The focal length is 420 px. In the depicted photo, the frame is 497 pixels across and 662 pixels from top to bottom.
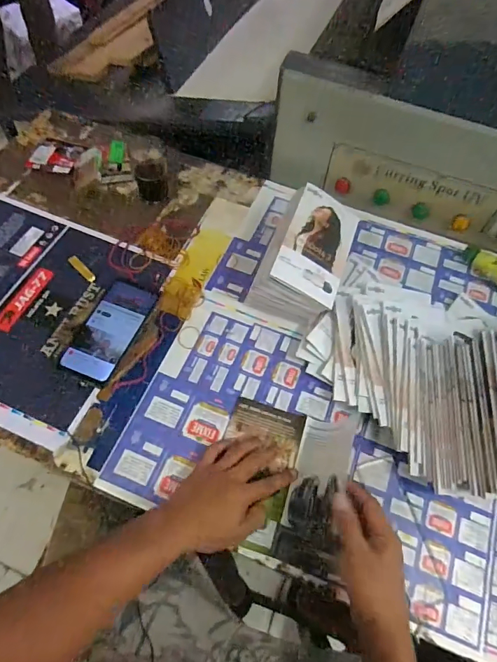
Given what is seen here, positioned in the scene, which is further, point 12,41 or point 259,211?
point 12,41

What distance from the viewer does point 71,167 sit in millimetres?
763

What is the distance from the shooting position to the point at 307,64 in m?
0.700

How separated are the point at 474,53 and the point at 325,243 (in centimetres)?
40.5

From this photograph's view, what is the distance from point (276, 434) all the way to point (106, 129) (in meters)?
0.713

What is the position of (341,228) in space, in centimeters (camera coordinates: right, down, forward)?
(14.2, -15.6, 63.9)

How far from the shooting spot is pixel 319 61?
2.309 feet

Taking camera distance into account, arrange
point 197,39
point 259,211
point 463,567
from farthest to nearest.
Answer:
1. point 197,39
2. point 259,211
3. point 463,567

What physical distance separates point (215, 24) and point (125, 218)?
2.612ft

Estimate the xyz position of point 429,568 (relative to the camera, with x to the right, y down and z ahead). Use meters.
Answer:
(0.214, 0.281, 0.495)

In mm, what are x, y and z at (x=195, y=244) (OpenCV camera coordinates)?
(-90, -148, 717)

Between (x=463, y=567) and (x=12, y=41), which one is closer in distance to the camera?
(x=463, y=567)

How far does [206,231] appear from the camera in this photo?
73.2 cm

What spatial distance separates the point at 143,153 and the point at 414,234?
52.9 cm

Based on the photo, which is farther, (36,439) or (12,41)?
(12,41)

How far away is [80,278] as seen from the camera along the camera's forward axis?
66.9cm

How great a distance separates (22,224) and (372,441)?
65.9 centimetres

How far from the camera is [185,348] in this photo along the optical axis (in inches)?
24.29

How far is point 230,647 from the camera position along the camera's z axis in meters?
0.452

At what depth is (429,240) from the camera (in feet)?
2.468

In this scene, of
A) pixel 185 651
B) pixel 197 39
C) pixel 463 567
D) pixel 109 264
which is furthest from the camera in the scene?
pixel 197 39

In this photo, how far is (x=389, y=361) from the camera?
1.866 feet

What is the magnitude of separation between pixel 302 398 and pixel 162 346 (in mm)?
217
